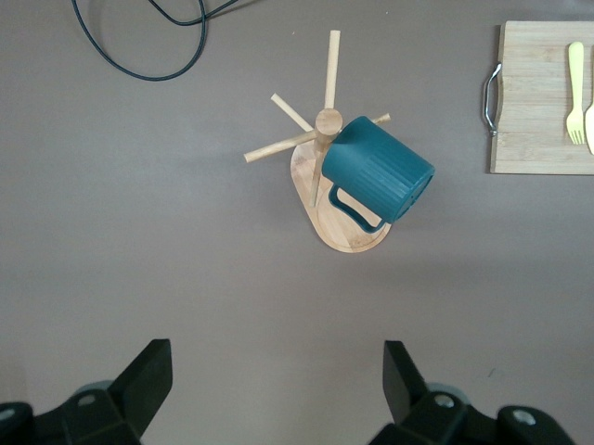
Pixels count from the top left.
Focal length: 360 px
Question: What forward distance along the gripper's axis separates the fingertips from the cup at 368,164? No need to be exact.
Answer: 19 centimetres more.

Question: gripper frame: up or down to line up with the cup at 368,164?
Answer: Move up.

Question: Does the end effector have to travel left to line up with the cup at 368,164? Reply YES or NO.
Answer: NO

